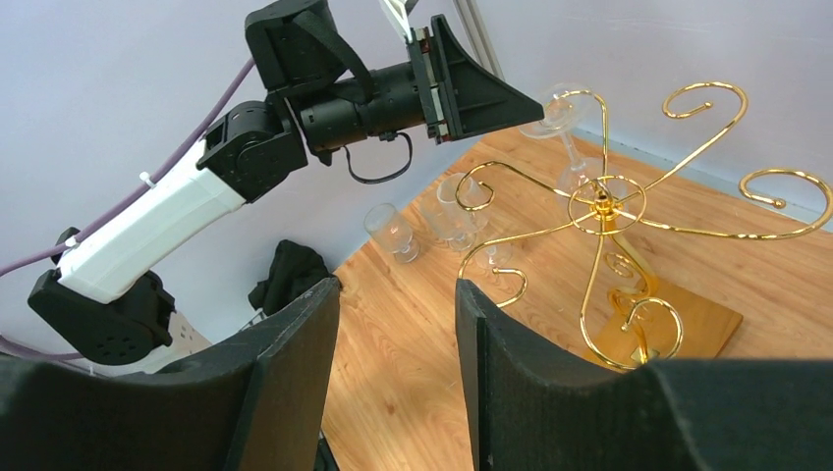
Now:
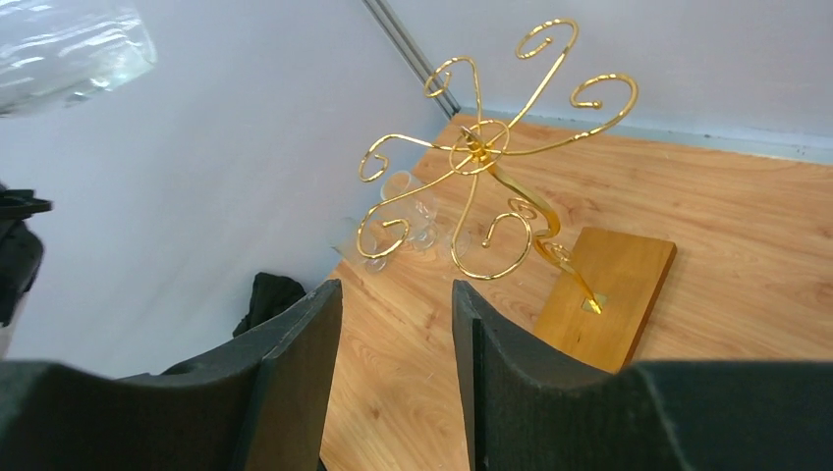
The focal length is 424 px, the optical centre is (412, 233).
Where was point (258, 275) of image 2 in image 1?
[283, 242]
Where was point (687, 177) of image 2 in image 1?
[755, 240]
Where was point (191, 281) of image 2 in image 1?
[215, 237]
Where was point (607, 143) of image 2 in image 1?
[673, 184]
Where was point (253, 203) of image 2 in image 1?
hidden
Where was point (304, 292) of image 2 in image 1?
[324, 266]
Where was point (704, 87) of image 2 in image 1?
[800, 154]
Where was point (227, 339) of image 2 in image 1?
[240, 299]
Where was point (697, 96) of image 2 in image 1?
[787, 161]
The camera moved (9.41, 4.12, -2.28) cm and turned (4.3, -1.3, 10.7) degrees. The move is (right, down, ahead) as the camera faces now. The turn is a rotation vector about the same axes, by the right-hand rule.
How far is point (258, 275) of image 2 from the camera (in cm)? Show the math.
In image 1: (283, 242)
Lens distortion: small
Without the rotation = (283, 242) rotated by (-4.3, 1.3, -10.7) degrees = (299, 297)
Shift in x = 299 - 258 = 41 px
Pixels from centre = 299 - 412 = -113 px
Depth = (focal length × move right - pixels from centre × move ahead) / shift = (424 × 9.41 - (-113) × (-2.28)) / 41 = (3989.84 - 257.64) / 41 = 3732.2 / 41 = 91.0 cm
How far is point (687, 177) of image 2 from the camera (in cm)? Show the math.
In image 1: (755, 240)
Lens distortion: small
Without the rotation = (755, 240) rotated by (-4.3, 1.3, -10.7) degrees = (769, 206)
Shift in x = 769 - 687 = 82 px
Pixels from centre = 769 - 412 = 357 px
Depth = (focal length × move right - pixels from centre × move ahead) / shift = (424 × 9.41 - 357 × (-2.28)) / 82 = (3989.84 - (-813.96)) / 82 = 4803.8 / 82 = 58.6 cm
